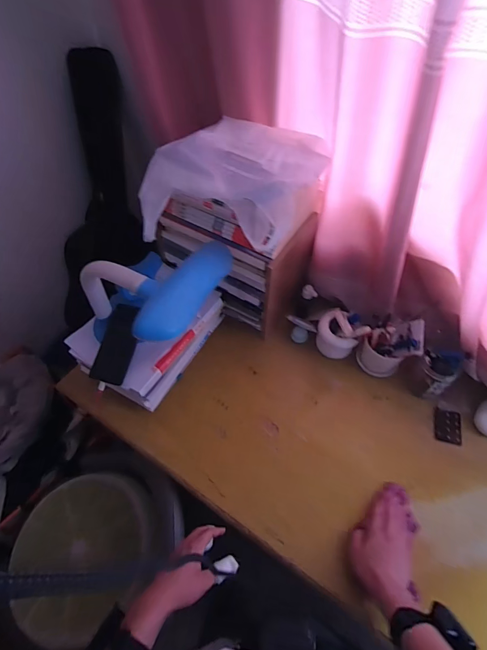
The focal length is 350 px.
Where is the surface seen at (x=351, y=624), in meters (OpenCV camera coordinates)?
(0.178, 0.493, 0.576)

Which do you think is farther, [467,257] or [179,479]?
[179,479]

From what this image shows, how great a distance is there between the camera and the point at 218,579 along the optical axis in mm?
534

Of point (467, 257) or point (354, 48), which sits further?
point (467, 257)

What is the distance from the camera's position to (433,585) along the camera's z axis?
2.091 ft

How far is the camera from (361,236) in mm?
759

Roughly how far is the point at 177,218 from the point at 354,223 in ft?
1.259

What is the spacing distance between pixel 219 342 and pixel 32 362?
0.733m

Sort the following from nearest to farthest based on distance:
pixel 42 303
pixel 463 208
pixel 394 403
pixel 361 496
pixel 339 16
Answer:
pixel 339 16 → pixel 463 208 → pixel 361 496 → pixel 394 403 → pixel 42 303

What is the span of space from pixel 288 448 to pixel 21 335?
3.561 ft

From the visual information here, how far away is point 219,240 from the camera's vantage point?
729mm

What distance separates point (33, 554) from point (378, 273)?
1.142 meters

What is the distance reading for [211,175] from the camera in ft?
2.083

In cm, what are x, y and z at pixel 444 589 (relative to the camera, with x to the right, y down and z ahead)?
(36.3, 47.7, 63.1)

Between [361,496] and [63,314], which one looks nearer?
[361,496]

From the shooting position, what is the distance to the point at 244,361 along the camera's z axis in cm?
87.6

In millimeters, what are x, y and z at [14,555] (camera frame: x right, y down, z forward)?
(-603, 607, 919)

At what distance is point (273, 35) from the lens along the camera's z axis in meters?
0.677

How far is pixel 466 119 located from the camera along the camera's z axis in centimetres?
54.0

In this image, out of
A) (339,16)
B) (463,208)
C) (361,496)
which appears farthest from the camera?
(361,496)

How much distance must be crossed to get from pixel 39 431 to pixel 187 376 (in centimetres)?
62.8

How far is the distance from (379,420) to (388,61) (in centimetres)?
67.3

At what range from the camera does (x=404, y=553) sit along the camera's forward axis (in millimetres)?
618
